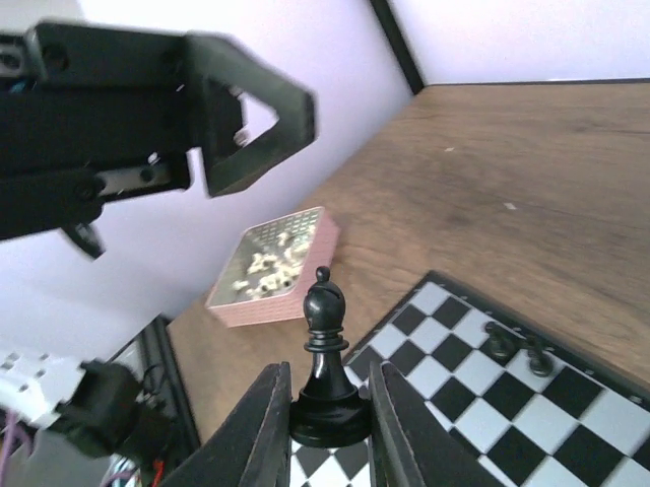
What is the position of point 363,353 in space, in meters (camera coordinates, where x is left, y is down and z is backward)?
(-0.043, 0.117, -0.422)

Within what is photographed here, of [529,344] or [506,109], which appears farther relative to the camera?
[506,109]

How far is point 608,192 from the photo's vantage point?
0.412 metres

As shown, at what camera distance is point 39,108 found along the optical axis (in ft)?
0.449

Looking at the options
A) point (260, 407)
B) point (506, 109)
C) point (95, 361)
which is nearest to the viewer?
point (260, 407)

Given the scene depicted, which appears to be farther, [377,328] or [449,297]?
[377,328]

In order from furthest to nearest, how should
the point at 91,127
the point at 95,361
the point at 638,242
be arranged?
the point at 95,361
the point at 638,242
the point at 91,127

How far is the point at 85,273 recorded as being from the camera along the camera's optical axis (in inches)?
27.34

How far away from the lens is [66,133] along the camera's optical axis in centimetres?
14.4

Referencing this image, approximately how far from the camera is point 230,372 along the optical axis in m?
0.541

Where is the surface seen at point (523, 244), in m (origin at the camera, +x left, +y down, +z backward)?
(-0.217, 0.001, -0.426)

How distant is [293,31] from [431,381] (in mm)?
659

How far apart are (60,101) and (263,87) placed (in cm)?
7.7

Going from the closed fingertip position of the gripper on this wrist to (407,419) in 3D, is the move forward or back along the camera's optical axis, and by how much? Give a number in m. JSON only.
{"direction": "back", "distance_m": 0.030}

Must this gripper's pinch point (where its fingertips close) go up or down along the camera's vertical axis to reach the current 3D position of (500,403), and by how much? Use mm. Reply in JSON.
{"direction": "down", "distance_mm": 93}

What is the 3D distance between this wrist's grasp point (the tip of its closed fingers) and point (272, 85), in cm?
8.9

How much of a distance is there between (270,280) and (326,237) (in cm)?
11.7

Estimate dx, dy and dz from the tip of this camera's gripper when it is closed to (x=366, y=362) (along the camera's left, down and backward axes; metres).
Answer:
(-0.043, 0.090, -0.316)

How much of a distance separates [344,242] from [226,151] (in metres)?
0.444

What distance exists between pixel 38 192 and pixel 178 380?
514 millimetres

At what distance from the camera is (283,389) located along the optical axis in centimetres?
8.4

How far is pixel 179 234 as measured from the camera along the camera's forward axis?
2.455 ft

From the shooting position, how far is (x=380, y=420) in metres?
0.077

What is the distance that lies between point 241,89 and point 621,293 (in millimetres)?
361

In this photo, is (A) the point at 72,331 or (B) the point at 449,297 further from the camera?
(A) the point at 72,331

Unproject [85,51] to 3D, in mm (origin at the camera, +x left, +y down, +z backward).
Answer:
(84, -68, -138)

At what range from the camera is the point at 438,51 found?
30.30 inches
